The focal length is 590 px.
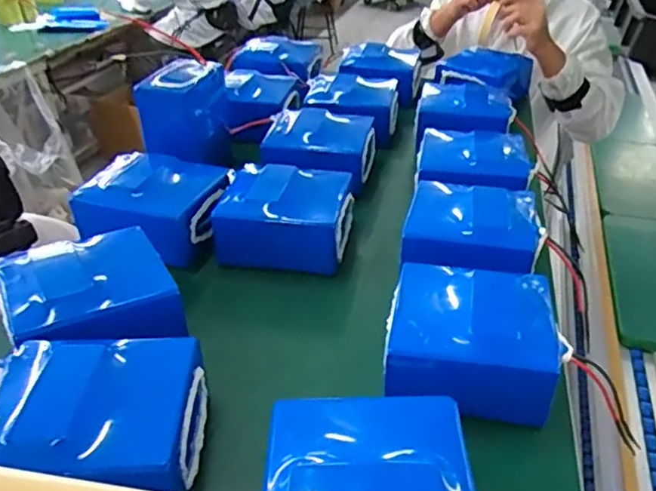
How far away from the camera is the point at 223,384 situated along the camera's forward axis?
0.568 metres

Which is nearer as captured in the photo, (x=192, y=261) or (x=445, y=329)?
(x=445, y=329)

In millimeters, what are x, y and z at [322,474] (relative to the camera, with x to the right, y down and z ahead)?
(-4, 152, 378)

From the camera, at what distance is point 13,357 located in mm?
496

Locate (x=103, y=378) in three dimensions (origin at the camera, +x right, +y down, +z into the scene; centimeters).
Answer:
(-16.9, 10.2, 45.0)

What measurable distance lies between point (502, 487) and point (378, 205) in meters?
0.465

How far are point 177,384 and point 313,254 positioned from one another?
11.33 inches

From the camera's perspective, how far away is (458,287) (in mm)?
551

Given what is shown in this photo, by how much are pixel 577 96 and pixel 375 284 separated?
33.71 inches

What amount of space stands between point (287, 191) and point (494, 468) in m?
0.398

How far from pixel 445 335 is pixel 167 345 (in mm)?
238

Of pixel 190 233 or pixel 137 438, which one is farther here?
pixel 190 233

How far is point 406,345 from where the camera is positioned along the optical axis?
49.7cm

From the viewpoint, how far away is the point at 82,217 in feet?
2.376

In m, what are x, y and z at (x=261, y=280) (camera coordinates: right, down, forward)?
(-0.079, 0.044, 0.723)

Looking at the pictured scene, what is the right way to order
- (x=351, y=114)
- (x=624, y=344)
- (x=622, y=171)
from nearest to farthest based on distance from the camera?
1. (x=351, y=114)
2. (x=624, y=344)
3. (x=622, y=171)

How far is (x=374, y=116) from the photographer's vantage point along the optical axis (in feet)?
3.305

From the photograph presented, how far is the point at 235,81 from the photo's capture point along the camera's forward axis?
42.03 inches

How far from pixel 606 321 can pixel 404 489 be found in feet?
2.955

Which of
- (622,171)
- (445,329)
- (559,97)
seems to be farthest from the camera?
(622,171)

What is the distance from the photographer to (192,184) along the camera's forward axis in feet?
2.499

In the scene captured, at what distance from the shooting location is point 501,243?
25.32 inches

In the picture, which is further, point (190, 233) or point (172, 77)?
point (172, 77)
